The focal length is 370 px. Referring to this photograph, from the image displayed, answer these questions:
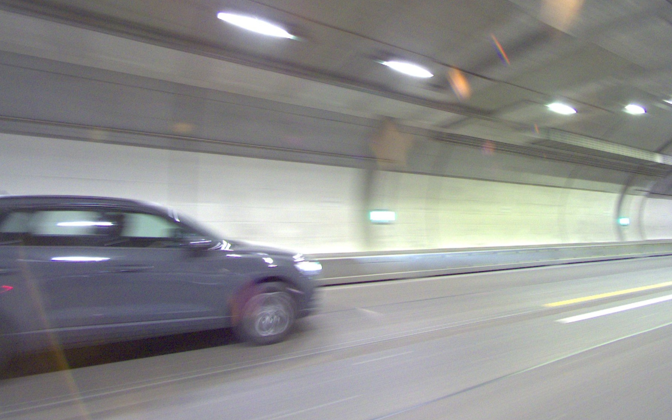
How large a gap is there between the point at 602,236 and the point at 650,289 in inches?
695

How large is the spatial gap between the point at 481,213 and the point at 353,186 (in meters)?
7.26

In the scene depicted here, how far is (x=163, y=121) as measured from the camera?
994 centimetres

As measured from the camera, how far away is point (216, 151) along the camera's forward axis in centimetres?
1091

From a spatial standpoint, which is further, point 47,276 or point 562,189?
point 562,189

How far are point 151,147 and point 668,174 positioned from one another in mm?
33019

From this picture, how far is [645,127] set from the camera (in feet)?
63.6

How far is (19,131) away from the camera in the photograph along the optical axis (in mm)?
8670

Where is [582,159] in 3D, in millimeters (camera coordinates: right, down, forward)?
(13228, -2607, 19767)

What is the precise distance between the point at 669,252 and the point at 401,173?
12.7m

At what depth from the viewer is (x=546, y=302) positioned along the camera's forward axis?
21.5 feet

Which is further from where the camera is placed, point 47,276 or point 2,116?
point 2,116

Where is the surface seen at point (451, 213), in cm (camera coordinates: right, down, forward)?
(512, 13, 1631)

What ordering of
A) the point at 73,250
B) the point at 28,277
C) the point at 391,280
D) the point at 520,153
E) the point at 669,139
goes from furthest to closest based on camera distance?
1. the point at 669,139
2. the point at 520,153
3. the point at 391,280
4. the point at 73,250
5. the point at 28,277

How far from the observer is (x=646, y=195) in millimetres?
26640

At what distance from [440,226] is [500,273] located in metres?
6.14

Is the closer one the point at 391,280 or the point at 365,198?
the point at 391,280

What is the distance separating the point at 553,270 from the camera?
10.6 m

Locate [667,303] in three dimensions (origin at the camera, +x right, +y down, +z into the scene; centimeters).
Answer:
(599, 163, 660)

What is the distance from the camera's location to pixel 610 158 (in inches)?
813

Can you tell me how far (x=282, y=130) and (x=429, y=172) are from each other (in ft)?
21.9

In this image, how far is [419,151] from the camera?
14.4m

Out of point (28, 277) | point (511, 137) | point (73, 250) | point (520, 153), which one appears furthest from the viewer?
point (520, 153)
